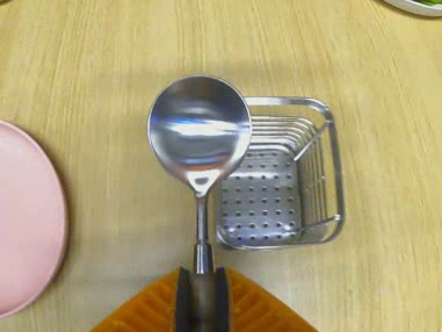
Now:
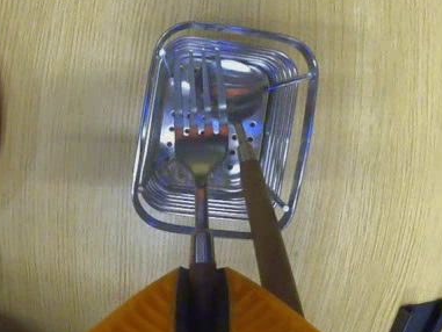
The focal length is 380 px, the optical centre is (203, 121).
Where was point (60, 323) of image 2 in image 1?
out of view
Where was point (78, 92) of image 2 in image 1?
[141, 184]
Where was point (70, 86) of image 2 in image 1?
[133, 180]
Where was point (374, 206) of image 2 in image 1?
[406, 239]
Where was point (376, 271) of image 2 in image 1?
[425, 293]
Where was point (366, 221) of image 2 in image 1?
[404, 253]
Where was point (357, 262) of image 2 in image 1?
[408, 291]
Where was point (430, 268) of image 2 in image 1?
out of view
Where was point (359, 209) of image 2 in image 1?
[395, 244]
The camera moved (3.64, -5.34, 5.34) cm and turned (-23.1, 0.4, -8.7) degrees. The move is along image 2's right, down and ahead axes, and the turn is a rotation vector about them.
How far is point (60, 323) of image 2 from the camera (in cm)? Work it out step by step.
In image 1: out of view, so can't triangulate
Depth: about 27.4 cm
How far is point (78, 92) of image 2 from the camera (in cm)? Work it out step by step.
In image 1: (141, 184)
Lens distortion: too large to triangulate
Depth: about 26.9 cm
